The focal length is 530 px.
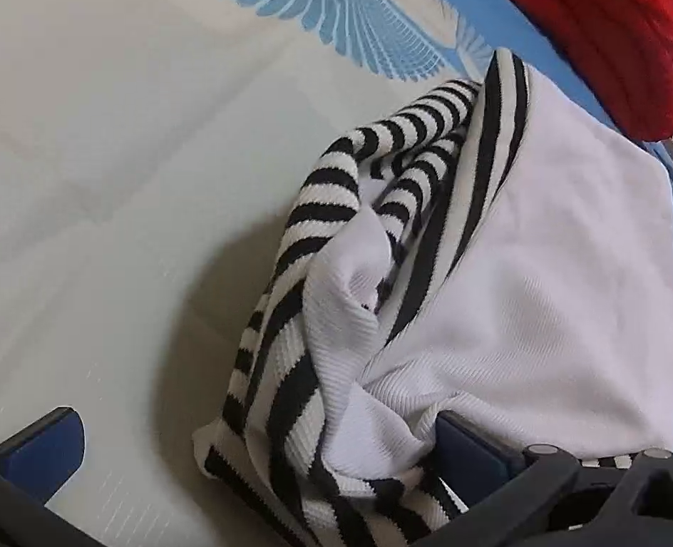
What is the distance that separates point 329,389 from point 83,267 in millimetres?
110

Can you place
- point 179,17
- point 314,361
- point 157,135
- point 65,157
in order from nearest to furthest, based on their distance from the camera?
point 314,361, point 65,157, point 157,135, point 179,17

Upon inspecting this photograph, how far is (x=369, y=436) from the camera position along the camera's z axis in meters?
0.136

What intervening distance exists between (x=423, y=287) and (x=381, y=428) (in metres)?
0.047

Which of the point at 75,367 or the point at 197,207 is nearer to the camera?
the point at 75,367

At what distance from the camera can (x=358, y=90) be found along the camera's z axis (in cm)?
34.2

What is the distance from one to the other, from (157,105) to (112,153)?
0.041m

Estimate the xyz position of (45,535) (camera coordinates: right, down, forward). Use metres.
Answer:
(-0.040, 0.037, 0.060)

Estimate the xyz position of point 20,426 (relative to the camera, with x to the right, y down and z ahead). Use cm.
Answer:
(-10.1, 5.0, 14.5)

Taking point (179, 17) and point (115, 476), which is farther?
point (179, 17)

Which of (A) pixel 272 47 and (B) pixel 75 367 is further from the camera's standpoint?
(A) pixel 272 47

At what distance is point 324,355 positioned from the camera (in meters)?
0.132

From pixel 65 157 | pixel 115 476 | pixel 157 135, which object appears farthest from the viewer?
pixel 157 135

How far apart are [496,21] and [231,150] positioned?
55.6 centimetres

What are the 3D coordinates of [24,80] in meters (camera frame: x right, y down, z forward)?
(-0.136, -0.088, 0.196)

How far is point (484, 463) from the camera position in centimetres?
11.0

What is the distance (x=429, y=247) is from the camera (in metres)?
0.170

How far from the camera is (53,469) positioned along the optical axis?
0.359 ft

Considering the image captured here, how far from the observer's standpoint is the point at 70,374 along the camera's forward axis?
0.537ft

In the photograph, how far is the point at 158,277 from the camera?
200mm

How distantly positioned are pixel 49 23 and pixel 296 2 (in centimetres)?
19.1

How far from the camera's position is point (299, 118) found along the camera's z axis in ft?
0.958

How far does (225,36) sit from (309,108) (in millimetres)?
66
